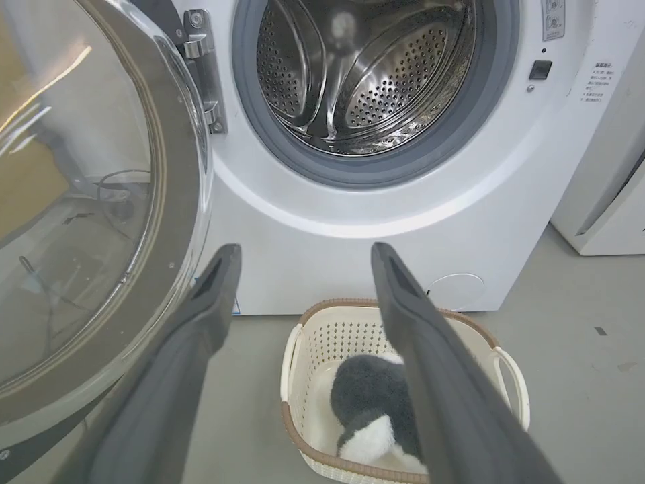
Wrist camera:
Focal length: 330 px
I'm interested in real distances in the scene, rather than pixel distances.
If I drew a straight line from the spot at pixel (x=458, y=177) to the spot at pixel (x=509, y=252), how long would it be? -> The distance from the spot at pixel (x=458, y=177) to the spot at pixel (x=509, y=252) is 182 mm.
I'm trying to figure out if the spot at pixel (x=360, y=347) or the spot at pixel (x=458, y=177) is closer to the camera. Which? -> Looking at the spot at pixel (x=360, y=347) and the spot at pixel (x=458, y=177), the camera sits closer to the spot at pixel (x=458, y=177).
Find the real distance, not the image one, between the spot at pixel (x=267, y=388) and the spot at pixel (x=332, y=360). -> Straight-line distance, the spot at pixel (x=267, y=388) to the spot at pixel (x=332, y=360): 124 mm.
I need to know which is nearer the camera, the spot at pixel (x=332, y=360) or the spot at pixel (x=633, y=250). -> Measured from the camera, the closer of the spot at pixel (x=332, y=360) and the spot at pixel (x=633, y=250) is the spot at pixel (x=332, y=360).
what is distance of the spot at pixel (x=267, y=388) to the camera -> The distance from the camera to the spot at pixel (x=267, y=388) is 575 mm.
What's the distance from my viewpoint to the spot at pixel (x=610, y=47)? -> By my estimate, the spot at pixel (x=610, y=47) is 359 mm from the camera.
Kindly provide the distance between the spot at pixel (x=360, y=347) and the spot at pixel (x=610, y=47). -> Straight-line distance, the spot at pixel (x=360, y=347) to the spot at pixel (x=610, y=47): 533 mm.
